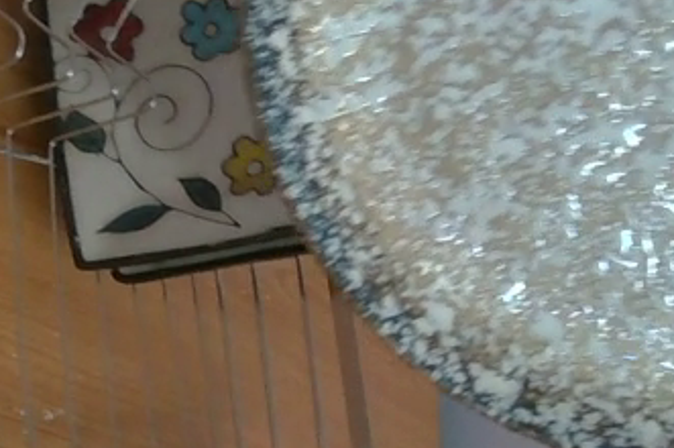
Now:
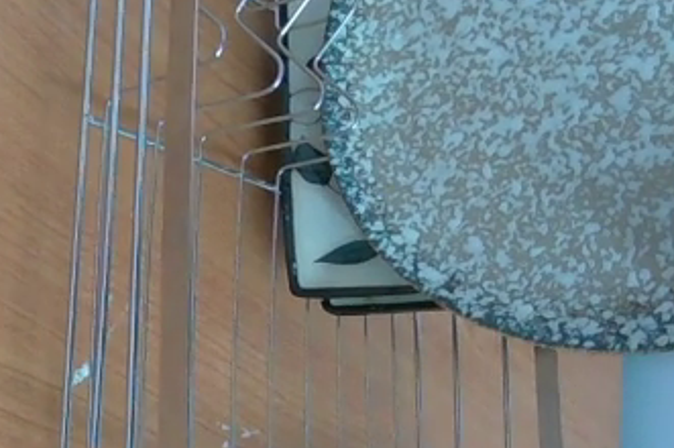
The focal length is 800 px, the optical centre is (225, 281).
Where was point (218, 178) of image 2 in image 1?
out of view
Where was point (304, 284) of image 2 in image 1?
[89, 256]
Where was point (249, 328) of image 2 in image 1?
[39, 308]
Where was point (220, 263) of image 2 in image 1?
out of view
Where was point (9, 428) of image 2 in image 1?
out of view
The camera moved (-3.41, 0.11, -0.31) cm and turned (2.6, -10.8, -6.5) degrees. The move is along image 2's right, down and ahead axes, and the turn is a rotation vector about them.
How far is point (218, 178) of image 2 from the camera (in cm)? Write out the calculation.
In image 1: out of view, so can't triangulate
Depth ≈ 44.4 cm
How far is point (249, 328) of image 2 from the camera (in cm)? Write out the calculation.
In image 1: (39, 308)
Lens distortion: small
With the camera's turn undone = (39, 308) rotated by (-2.6, 10.8, 6.5) degrees = (189, 331)
Parallax in x = 189 - 249 = -60 px
Pixels from centre = 189 - 225 = -36 px
Depth = (focal length · move right - pixels from centre · move ahead) / parallax = (800 · (-3.41) - (-36) · (-0.31)) / (-60) = (-2728 - 11.16) / (-60) = -2739.16 / (-60) = 45.7 cm
